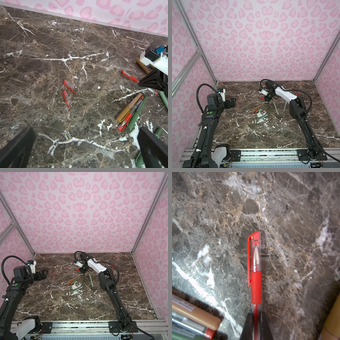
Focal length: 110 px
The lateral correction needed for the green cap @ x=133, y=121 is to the right.
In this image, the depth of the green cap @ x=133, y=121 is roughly 0.33 m.
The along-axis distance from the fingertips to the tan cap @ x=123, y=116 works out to 0.17 m.
